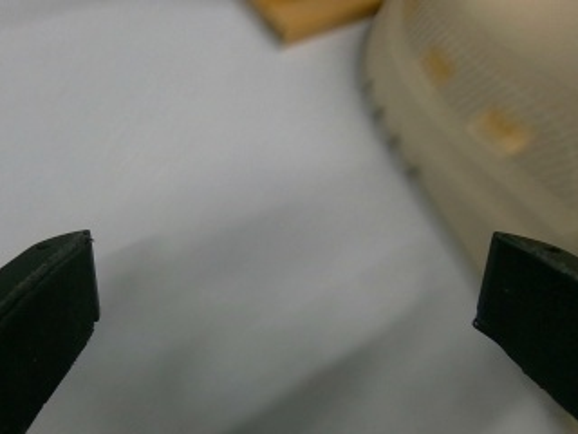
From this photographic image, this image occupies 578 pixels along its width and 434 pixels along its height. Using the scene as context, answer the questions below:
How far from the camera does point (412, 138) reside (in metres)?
0.16

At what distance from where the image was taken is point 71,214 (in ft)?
0.47

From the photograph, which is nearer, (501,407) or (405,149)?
(501,407)

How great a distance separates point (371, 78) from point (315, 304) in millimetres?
109

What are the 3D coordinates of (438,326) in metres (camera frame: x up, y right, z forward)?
(-0.038, 0.051, 0.140)

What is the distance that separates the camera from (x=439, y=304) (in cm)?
14.4

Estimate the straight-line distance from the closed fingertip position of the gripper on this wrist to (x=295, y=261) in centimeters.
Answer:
3.2

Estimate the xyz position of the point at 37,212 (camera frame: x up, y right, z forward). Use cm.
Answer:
(0.2, -9.6, 14.1)

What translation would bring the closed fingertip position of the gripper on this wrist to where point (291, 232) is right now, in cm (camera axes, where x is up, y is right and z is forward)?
(0.2, 0.2, 3.6)

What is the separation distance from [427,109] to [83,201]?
135 mm

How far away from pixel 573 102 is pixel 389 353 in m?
0.09

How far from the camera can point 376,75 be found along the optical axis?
0.18 m

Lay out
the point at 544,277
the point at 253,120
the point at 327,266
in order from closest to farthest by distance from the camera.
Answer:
1. the point at 544,277
2. the point at 327,266
3. the point at 253,120

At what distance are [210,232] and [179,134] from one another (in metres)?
0.05

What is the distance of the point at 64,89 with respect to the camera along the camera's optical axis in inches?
6.66

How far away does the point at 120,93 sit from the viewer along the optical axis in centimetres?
17.2

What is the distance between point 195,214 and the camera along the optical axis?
14.9 cm

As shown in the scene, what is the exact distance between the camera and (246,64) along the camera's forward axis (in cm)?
18.9

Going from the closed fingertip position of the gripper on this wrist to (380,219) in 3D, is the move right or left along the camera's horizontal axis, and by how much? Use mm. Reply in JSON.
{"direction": "right", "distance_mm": 36}

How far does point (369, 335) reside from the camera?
136 millimetres

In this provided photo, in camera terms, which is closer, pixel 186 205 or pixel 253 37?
pixel 186 205

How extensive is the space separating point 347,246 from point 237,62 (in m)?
0.10

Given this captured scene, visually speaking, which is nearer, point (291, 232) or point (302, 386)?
point (302, 386)

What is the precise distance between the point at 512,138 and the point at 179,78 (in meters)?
0.14

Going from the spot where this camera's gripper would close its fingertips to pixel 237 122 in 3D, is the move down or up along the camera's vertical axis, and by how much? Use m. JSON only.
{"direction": "up", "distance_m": 0.049}

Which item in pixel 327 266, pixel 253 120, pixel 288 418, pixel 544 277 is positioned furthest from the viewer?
pixel 253 120

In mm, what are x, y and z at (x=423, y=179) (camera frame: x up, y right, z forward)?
(15, 53, 162)
